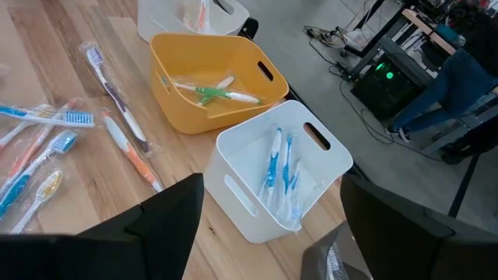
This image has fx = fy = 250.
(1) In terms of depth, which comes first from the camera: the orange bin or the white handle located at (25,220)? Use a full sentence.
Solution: Out of the orange bin and the white handle located at (25,220), closest to the camera is the white handle.
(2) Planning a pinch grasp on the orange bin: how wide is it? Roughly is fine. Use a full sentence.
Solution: The orange bin is approximately 22 cm in width.
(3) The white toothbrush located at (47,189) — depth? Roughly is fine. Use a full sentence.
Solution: The camera sees the white toothbrush located at (47,189) at a depth of 25 cm.
